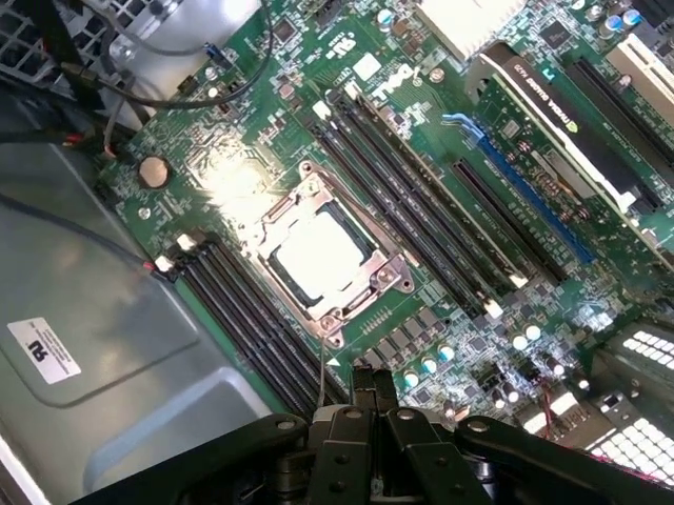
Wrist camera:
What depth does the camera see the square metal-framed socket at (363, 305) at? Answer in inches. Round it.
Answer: 10in.
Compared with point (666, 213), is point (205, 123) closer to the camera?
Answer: No.
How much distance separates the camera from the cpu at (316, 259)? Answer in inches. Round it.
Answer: 10in.
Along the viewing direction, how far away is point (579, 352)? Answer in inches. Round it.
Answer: 9in.
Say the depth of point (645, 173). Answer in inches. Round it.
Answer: 9in.
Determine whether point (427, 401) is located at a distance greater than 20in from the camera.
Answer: No.
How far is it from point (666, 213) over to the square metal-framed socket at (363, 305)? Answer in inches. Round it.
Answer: 7in.
